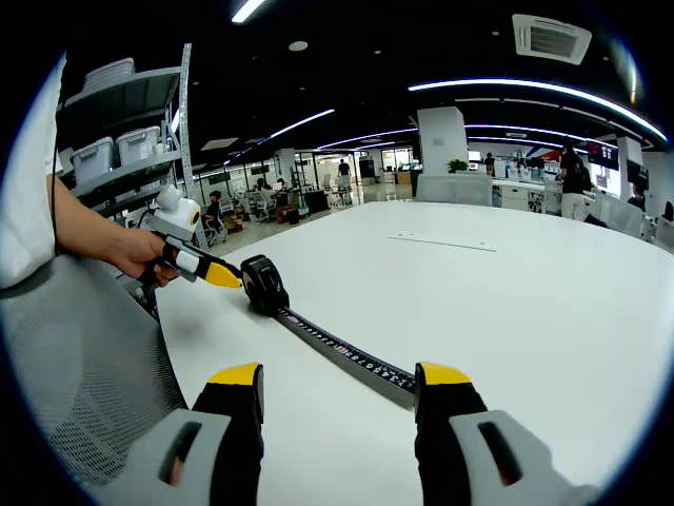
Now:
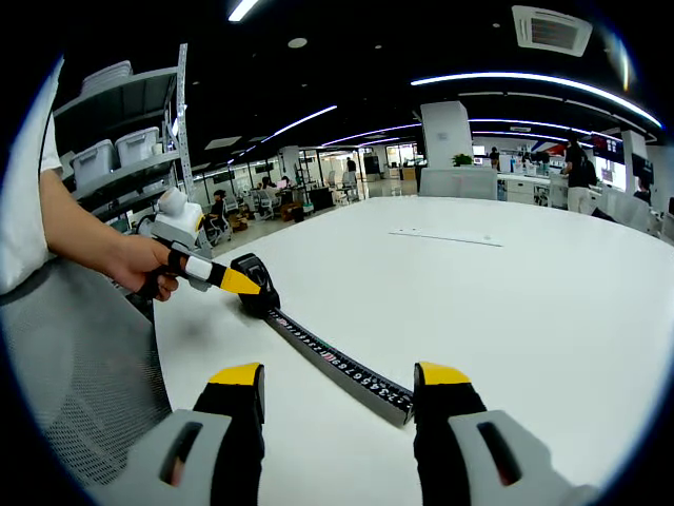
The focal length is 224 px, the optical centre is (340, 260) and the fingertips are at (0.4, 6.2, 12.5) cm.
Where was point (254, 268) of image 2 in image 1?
[266, 269]
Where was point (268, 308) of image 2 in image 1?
[278, 307]
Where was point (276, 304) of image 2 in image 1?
[285, 303]
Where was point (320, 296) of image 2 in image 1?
[327, 296]
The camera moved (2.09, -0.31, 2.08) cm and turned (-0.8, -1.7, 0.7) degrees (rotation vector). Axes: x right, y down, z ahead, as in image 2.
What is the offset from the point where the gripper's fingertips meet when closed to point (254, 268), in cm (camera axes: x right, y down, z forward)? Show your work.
Same point in image 1: (266, 269)
Lens distortion: too large to triangulate
Depth by eye ≈ 30.1 cm
Right of the camera ≈ -12.3 cm
Down from the camera ≈ 1.1 cm
From the fingertips = (right, down, depth) - fingertips = (-12.3, 1.1, 30.1) - (0.4, 6.2, 12.5) = (-12.7, -5.1, 17.6) cm
Is that point where the fingertips would close? no
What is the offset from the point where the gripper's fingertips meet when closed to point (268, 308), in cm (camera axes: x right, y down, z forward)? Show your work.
Same point in image 1: (278, 307)
Lens distortion: too large to triangulate
Depth by eye ≈ 30.7 cm
Right of the camera ≈ -10.5 cm
Down from the camera ≈ 6.9 cm
From the fingertips = (right, down, depth) - fingertips = (-10.5, 6.9, 30.7) - (0.4, 6.2, 12.5) = (-10.9, 0.7, 18.2) cm
Is that point where the fingertips would close? no
